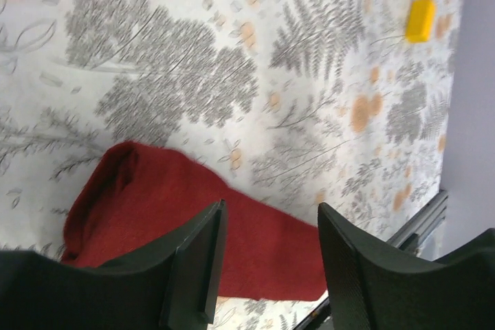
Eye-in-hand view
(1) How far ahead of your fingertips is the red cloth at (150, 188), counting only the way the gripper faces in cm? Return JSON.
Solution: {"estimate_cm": 2.4}
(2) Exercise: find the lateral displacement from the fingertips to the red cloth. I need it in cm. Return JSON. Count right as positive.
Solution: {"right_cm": -7.4}
